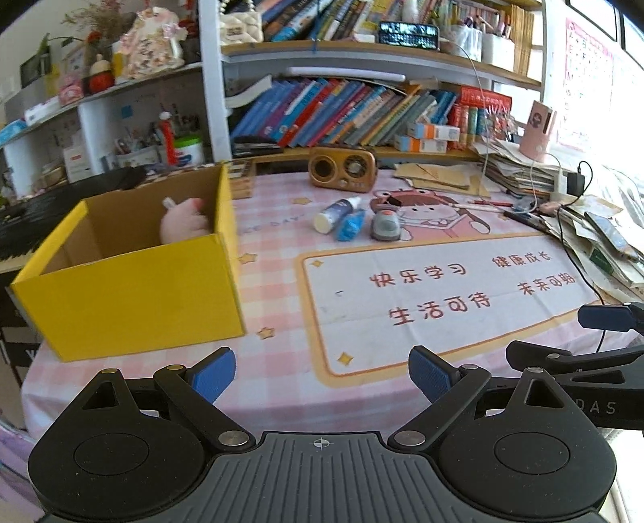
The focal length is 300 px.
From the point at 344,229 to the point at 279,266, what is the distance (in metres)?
0.106

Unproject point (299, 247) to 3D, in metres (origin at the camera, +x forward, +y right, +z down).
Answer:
(0.422, -0.034, -0.044)

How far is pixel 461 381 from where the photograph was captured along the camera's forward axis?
83 mm

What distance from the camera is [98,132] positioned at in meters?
0.627

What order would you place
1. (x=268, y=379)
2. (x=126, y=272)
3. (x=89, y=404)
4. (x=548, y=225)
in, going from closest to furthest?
(x=89, y=404) → (x=126, y=272) → (x=268, y=379) → (x=548, y=225)

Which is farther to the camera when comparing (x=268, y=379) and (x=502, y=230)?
(x=502, y=230)

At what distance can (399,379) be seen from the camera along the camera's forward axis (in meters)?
0.250

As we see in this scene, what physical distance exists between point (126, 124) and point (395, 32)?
881 mm

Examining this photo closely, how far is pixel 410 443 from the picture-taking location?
57 mm

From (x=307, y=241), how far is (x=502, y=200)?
0.475 metres

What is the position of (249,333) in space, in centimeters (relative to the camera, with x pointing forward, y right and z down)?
(29.4, -7.4, 5.6)

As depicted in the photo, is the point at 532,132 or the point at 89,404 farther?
the point at 532,132

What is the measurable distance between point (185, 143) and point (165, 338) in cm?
61.0

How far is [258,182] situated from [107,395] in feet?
2.076

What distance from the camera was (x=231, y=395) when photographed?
0.238 meters

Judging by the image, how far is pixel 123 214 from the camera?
36.6 centimetres

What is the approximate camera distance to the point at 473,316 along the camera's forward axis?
309 mm

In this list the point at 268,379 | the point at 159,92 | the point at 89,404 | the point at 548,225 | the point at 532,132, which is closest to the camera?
the point at 89,404

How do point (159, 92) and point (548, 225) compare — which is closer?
point (548, 225)

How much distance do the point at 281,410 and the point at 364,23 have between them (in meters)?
0.826

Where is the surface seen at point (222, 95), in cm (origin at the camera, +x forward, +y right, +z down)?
(55.8, -22.6, -41.1)

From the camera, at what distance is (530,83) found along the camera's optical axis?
60.6 cm

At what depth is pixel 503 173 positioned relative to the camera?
607mm
